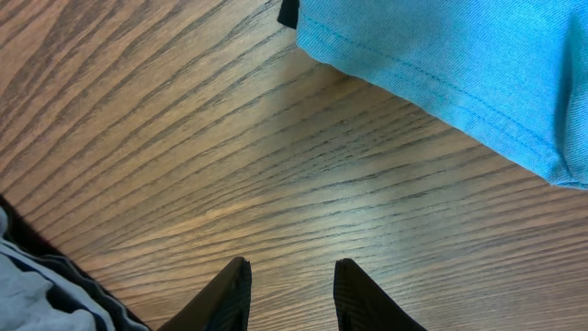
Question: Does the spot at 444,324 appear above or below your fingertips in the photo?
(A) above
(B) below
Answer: B

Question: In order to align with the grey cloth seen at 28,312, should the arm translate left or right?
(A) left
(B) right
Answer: A

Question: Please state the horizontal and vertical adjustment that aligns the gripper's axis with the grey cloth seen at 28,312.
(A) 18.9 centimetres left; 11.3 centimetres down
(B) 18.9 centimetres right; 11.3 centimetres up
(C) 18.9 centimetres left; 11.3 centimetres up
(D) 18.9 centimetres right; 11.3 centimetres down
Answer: A

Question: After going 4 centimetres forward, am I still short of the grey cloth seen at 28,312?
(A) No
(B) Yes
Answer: B

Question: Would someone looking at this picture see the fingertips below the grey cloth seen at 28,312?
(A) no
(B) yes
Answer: A

